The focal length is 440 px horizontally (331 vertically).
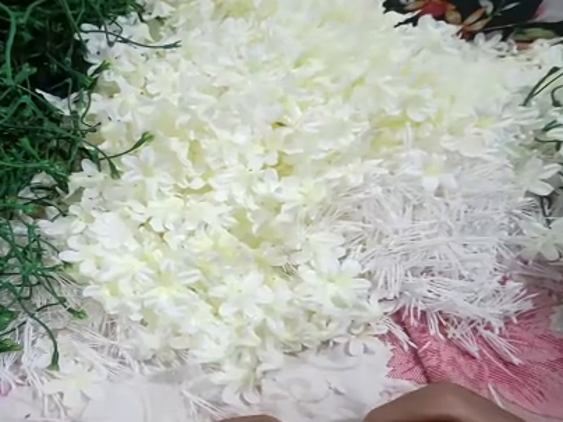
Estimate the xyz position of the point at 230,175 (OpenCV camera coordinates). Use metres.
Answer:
(-0.031, -0.027, 0.260)

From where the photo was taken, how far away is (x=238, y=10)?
0.360 meters

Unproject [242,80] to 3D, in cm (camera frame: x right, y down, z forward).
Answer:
(-2.5, -10.0, 27.9)

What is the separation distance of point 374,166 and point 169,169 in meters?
0.114

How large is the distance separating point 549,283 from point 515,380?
9.1cm

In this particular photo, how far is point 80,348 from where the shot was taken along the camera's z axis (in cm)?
22.0

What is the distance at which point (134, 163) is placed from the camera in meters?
0.245

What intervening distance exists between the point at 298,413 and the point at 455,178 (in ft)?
0.617

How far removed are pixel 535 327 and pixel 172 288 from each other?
0.215 metres

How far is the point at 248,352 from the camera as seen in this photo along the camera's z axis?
0.233 metres

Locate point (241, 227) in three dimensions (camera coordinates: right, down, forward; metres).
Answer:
(-0.025, 0.013, 0.264)

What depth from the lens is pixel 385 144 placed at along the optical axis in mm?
291

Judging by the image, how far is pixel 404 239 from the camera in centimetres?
26.0

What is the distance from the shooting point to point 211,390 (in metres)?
0.220

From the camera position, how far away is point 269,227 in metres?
0.258

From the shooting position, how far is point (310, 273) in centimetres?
24.7
